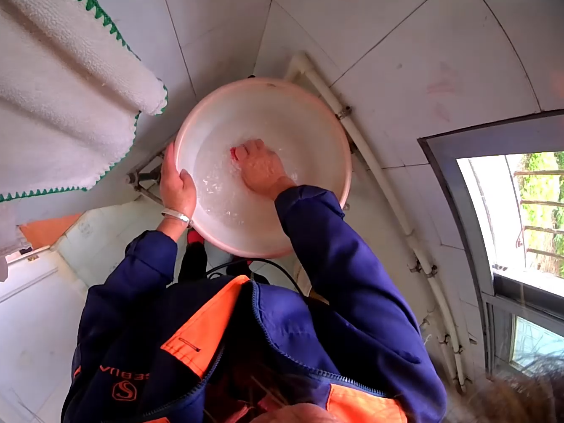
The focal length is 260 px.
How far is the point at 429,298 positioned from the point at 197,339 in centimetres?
71.8

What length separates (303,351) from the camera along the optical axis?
0.225 meters

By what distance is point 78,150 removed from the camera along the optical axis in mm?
244

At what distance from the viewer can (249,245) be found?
51.1 centimetres

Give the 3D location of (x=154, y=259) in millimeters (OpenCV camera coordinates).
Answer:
(-193, 77, 359)

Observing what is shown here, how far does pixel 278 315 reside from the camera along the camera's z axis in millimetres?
257

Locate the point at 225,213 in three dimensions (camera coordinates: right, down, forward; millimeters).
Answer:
(-119, 4, 539)

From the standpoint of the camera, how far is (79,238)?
109.9 cm

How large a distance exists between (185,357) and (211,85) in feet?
2.040

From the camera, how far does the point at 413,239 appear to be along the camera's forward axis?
535 mm

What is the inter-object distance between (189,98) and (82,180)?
13.75 inches

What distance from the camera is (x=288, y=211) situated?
1.508 ft

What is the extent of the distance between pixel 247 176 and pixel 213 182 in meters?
0.074

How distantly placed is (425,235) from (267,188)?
1.202 feet

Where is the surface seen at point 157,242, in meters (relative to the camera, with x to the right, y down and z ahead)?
(-0.192, 0.051, 0.370)

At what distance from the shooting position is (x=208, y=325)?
212 mm

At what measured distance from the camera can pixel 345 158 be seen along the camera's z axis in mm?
484
